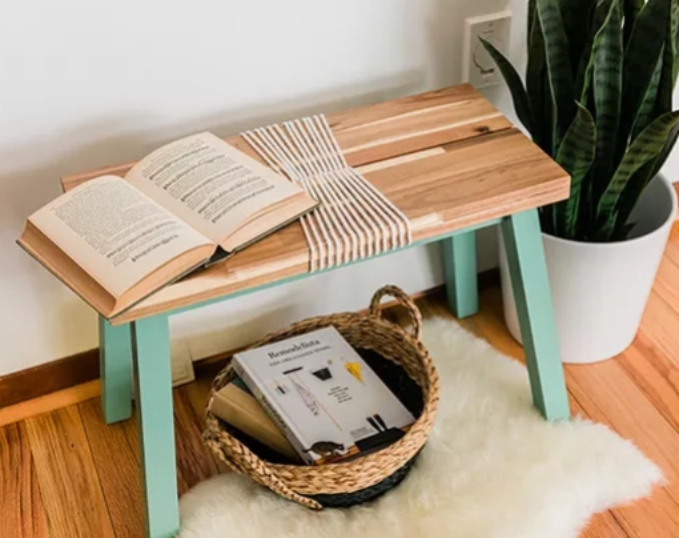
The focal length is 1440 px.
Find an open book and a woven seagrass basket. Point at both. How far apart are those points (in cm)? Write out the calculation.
Open book: at (159, 221), depth ≈ 162.7 cm
Woven seagrass basket: at (361, 470), depth ≈ 175.3 cm
Gap across the image ≈ 37.8 cm
Depth gap = 175.3 − 162.7 = 12.6 cm
Total distance = √(gap across the image² + depth gap²) = √(37.8² + 12.6²) = 39.8 cm
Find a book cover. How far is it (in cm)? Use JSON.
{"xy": [322, 396], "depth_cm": 188.3}
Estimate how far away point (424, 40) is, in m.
1.925
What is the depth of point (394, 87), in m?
1.953
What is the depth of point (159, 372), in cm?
168.0
